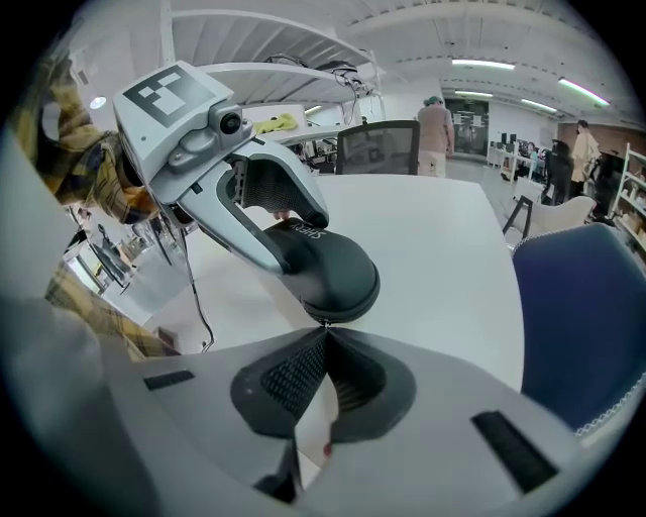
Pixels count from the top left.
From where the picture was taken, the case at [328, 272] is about 10 centimeters away.
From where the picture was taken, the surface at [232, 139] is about 10 centimeters away.
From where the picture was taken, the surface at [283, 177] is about 13 centimeters away.
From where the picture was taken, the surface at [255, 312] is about 16 centimeters away.
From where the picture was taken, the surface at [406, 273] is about 16 centimeters away.
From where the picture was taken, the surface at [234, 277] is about 22 centimeters away.
